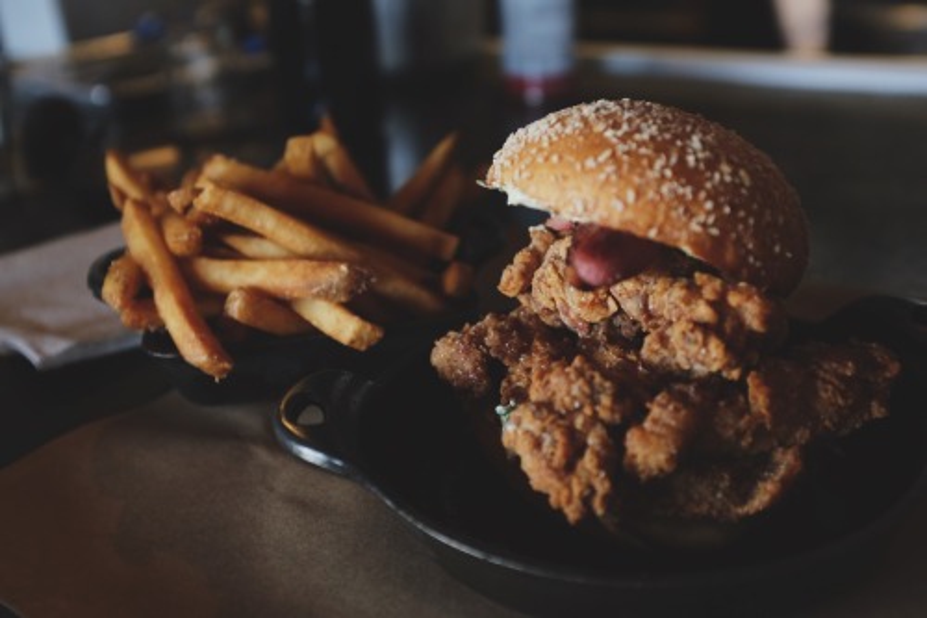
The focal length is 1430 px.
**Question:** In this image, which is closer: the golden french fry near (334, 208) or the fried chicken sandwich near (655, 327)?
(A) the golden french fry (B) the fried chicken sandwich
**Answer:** B

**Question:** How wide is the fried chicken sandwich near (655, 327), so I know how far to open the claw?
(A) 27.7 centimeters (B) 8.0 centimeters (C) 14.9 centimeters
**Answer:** C

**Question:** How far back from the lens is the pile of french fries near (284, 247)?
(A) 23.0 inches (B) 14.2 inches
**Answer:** A

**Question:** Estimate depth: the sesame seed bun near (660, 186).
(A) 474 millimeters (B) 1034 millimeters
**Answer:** A

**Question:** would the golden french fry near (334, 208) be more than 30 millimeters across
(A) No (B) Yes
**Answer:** A

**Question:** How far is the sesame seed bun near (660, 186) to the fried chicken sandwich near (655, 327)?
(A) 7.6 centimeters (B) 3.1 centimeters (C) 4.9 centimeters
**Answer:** C

